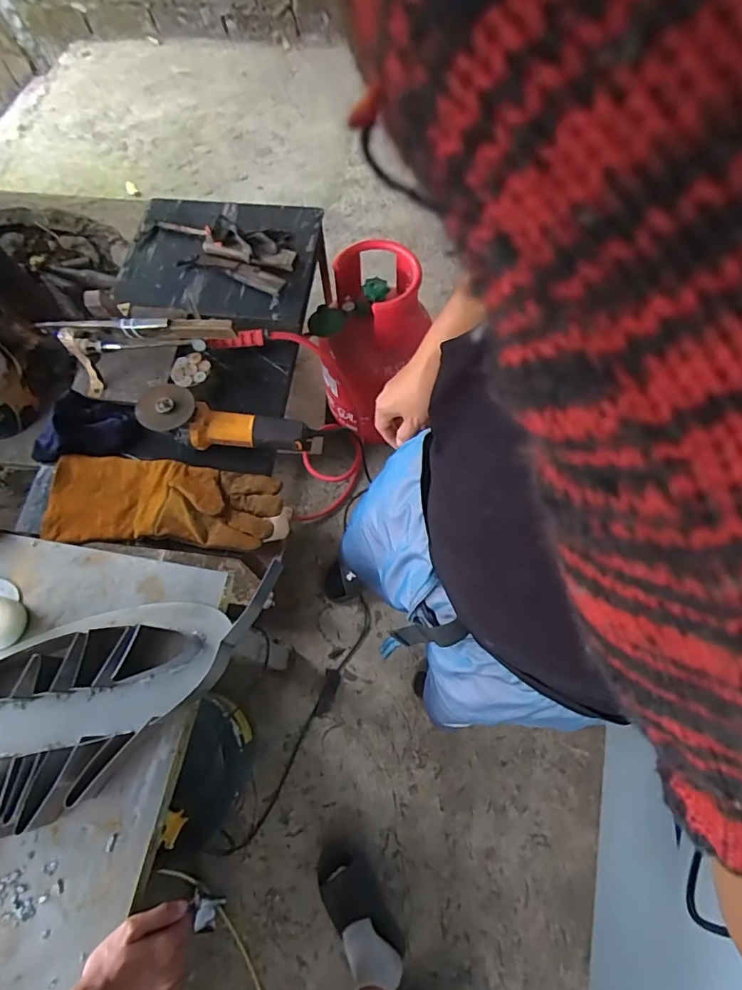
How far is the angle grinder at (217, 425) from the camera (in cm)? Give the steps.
Edges: (138, 399), (307, 450)
Real size ≈ 31.3 cm
Apparent size = √((307 - 138)² + (450 - 399)²) = 177 px
Focal length ≈ 510 px
Distance from the camera = focal length × real size / apparent size = 510 × 31.3 / 177 = 90.2 cm
